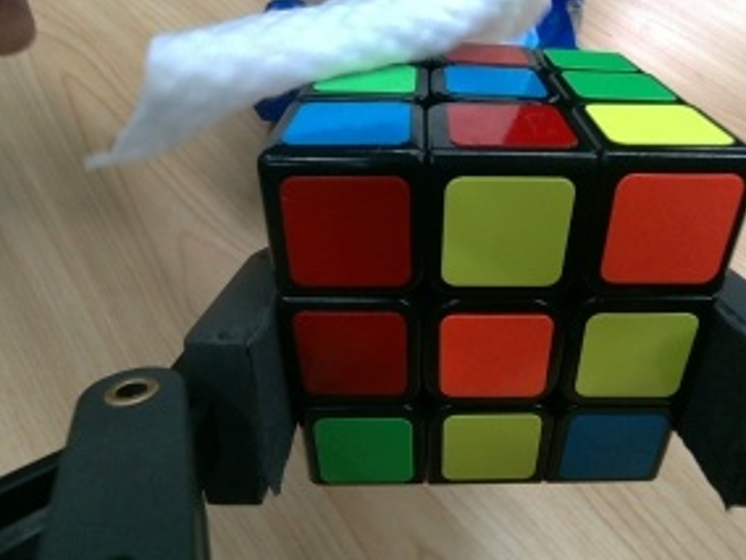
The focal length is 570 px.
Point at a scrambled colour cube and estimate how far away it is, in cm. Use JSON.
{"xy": [505, 272], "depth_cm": 7.3}
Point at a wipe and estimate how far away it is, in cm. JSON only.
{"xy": [334, 19], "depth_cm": 11.1}
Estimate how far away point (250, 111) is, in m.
0.249
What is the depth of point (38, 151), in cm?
21.3
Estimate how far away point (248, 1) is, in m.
0.311
